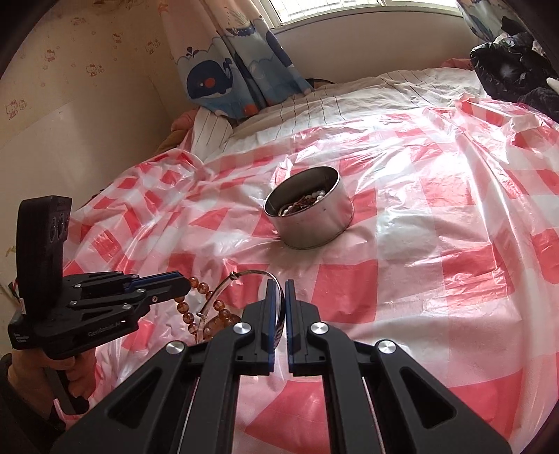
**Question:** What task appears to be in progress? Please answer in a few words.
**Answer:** Handling a string of brown beads with grippers.

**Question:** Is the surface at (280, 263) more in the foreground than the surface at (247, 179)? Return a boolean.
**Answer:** true

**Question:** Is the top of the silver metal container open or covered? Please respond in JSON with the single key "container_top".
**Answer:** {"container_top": "open"}

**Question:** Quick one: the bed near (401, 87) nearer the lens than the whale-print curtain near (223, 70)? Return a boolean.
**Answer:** true

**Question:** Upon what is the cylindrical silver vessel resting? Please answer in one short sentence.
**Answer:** The silver vessel is resting on a red-and-white checked sheet.

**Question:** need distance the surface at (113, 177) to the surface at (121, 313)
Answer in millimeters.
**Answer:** 1026

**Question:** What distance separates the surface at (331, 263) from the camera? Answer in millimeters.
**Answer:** 197

